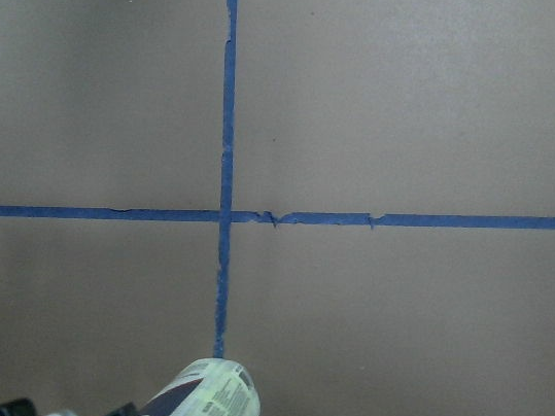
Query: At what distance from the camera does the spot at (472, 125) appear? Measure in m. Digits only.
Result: 0.411
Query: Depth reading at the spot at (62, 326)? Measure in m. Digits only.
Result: 0.419
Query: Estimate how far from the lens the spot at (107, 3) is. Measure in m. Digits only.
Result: 0.450
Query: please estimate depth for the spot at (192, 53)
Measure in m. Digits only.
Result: 0.438
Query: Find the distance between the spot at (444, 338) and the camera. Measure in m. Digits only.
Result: 0.393
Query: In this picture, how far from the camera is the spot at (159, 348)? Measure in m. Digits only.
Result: 0.410
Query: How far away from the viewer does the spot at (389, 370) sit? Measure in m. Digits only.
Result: 0.394
